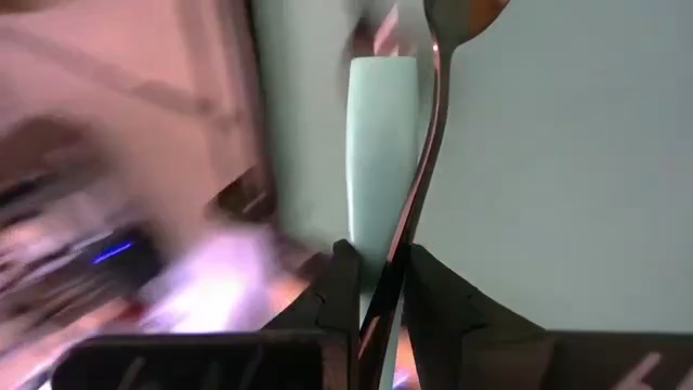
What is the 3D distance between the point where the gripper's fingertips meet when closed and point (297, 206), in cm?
27.4

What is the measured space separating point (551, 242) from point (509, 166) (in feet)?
0.220

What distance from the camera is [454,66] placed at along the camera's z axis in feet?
0.633

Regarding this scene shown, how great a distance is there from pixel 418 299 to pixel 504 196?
0.178m

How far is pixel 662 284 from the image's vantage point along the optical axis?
21.7 cm

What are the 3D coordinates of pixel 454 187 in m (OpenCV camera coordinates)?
(0.075, -0.008, 0.251)

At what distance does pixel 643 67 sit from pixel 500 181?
0.094 m

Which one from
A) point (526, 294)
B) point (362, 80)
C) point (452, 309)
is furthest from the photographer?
point (526, 294)

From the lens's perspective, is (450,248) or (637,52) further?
(450,248)

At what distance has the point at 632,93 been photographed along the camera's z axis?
0.160 meters

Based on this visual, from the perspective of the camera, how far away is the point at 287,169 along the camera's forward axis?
342mm

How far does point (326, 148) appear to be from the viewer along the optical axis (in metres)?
0.296

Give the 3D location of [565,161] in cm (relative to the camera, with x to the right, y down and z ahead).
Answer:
(12.2, -2.1, 19.7)

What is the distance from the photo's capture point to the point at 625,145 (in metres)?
0.176

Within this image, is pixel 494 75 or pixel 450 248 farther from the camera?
pixel 450 248

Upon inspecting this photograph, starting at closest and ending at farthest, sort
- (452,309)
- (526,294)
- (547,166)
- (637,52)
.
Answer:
1. (452,309)
2. (637,52)
3. (547,166)
4. (526,294)

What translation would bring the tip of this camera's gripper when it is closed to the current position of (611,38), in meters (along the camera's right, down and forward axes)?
(0.104, -0.089, 0.041)

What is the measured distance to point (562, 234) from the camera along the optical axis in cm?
23.0

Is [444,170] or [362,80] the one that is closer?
[362,80]

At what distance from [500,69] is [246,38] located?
178 mm

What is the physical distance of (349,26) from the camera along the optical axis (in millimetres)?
205

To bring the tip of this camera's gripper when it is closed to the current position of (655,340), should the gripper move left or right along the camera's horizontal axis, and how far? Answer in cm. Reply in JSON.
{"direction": "right", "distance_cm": 2.1}

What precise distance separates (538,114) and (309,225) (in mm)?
260

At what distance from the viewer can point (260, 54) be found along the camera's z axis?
26.0cm

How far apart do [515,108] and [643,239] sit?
0.362ft

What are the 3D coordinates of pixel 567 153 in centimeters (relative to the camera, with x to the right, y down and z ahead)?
(12.1, -2.5, 19.3)

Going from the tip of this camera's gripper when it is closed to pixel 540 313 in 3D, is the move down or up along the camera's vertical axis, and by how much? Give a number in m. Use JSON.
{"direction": "down", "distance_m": 0.078}
